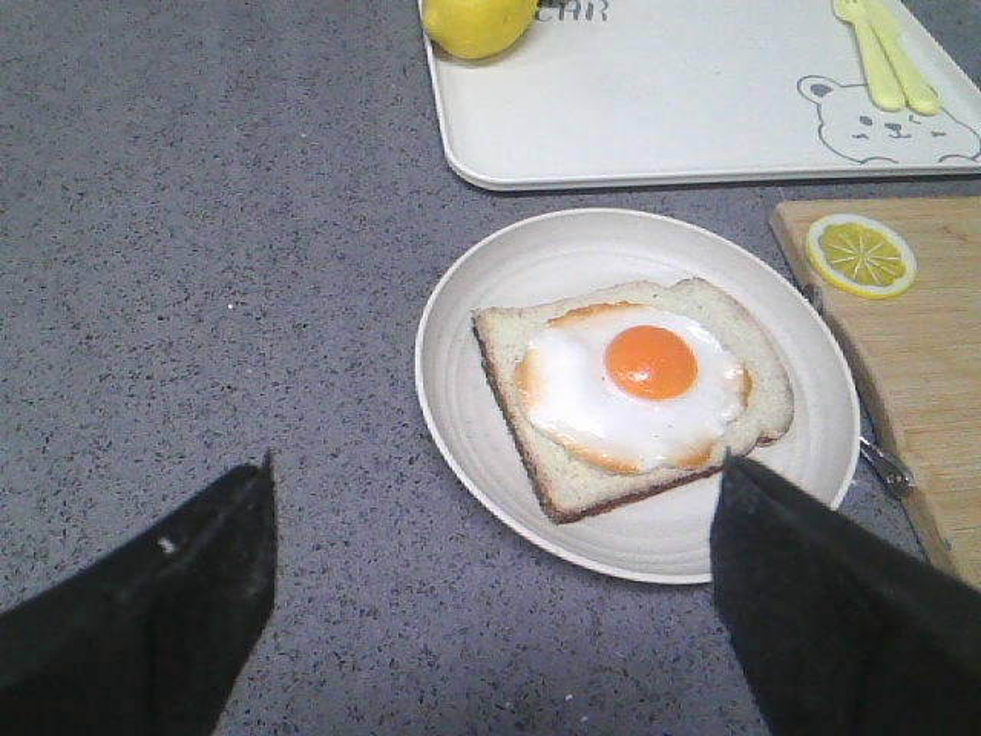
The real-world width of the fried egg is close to 9.0 cm.
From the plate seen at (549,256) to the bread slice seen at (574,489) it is 13.6 cm.
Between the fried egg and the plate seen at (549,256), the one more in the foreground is the fried egg.
